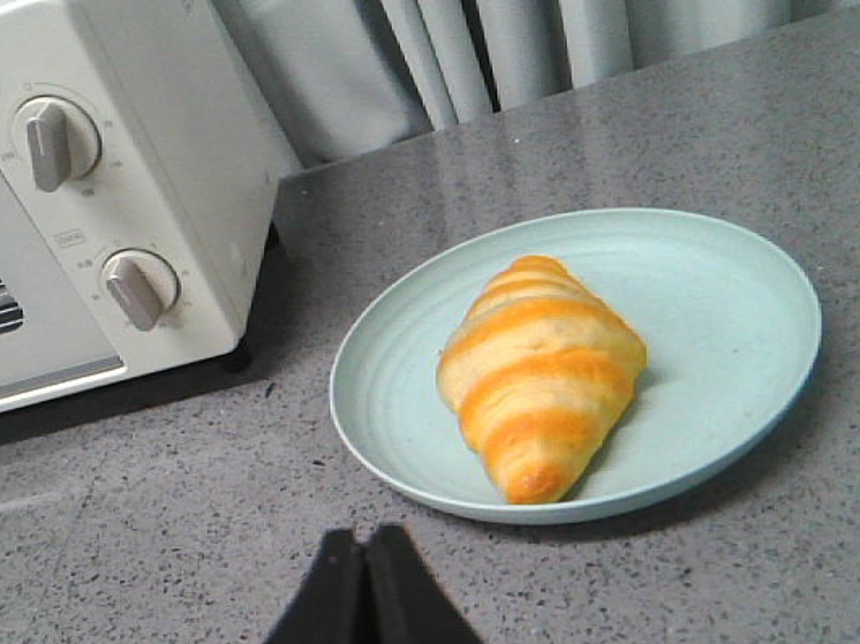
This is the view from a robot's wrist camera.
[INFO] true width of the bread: 7.5cm
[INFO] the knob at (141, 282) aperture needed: 3.6cm
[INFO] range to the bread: 29.9cm
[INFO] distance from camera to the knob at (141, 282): 38.3cm
